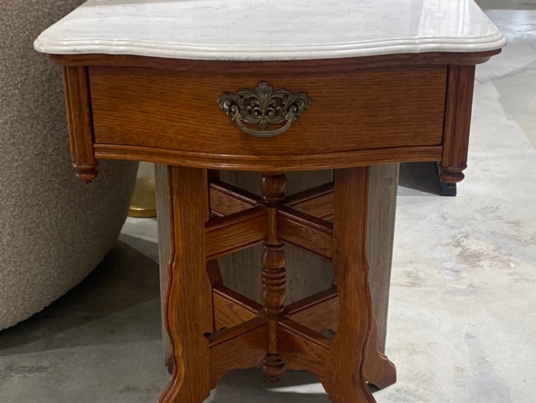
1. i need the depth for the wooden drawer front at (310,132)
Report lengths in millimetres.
1508
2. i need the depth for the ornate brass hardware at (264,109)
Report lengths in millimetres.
1486
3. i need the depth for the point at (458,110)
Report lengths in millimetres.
1504
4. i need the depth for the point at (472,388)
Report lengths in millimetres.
2044
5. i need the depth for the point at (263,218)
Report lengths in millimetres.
1810
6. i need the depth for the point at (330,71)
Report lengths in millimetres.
1476
